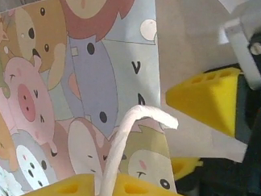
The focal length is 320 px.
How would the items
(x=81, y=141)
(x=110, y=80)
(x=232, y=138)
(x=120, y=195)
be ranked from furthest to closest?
(x=232, y=138) → (x=81, y=141) → (x=110, y=80) → (x=120, y=195)

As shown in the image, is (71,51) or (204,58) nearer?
(71,51)

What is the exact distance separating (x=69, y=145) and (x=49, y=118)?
21mm

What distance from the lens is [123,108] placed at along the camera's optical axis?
0.503ft

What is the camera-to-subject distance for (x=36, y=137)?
220 millimetres

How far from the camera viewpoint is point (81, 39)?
157mm

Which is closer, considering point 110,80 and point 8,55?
point 110,80

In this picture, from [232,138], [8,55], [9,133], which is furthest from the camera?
[232,138]

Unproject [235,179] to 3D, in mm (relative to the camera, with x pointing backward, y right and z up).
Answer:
(-156, 49, -38)

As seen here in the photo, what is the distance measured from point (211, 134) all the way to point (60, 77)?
0.166 meters

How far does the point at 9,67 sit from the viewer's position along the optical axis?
212mm

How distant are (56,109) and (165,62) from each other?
121mm

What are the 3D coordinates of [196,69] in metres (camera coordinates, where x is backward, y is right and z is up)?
(-0.269, 0.054, 0.024)

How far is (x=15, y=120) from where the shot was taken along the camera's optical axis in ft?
0.766

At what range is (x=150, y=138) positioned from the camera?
0.466 ft

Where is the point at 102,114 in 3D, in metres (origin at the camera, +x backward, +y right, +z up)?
(-0.165, -0.015, -0.008)

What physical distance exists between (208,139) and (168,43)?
0.096 meters

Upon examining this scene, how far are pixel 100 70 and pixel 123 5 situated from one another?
1.42 inches

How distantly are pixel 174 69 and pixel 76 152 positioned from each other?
124 mm

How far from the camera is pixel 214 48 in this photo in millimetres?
252

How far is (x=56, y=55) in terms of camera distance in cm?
17.3

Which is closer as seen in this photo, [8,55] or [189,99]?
[8,55]

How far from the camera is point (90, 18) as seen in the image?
5.85 inches
